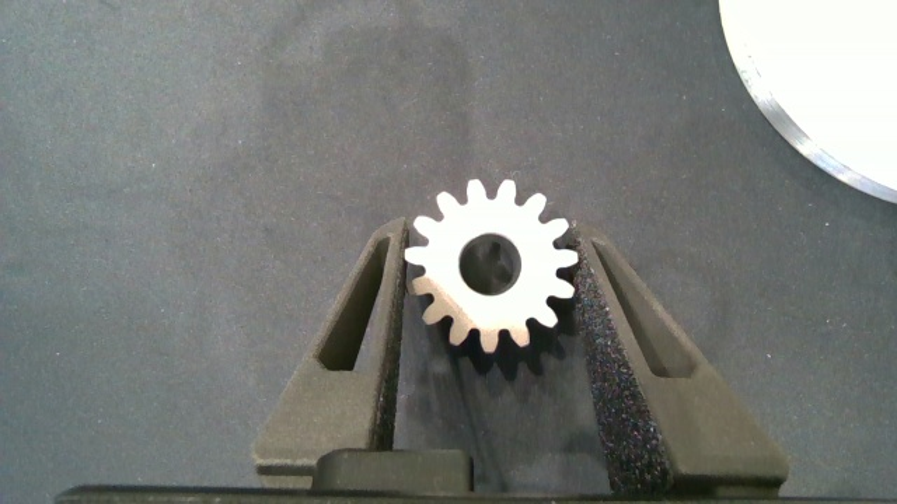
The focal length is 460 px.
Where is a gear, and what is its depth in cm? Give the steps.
Location: (491, 307)
Edges: (413, 278), (568, 250)
Size in the image = √((568 − 413)² + (278 − 250)²) = 158 px
True size ≈ 3.8 cm
Depth = focal length × true size / size in the image = 460 × 3.8 / 158 = 11.1 cm
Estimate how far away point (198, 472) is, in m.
0.135
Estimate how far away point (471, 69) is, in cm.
14.0
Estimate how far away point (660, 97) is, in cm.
13.8
